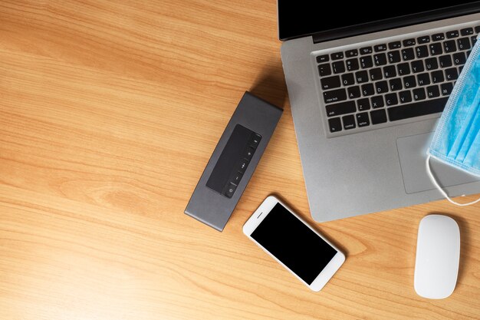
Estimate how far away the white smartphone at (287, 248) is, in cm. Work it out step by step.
Edge pixels: (254, 210), (332, 277)
Real span across the line of sight ≈ 16.5 cm
Span in pixels = sqrt((332 - 254)^2 + (277 - 210)^2) = 103 px
Focal length ≈ 440 px
Depth = focal length * real span / span in pixels = 440 * 16.5 / 103 = 70.5 cm
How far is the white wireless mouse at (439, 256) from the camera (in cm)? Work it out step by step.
Edge pixels: (441, 214), (433, 299)
Real span across the line of sight ≈ 13.3 cm
Span in pixels = sqrt((441 - 433)^2 + (299 - 214)^2) = 85 px
Depth = focal length * real span / span in pixels = 440 * 13.3 / 85 = 68.8 cm
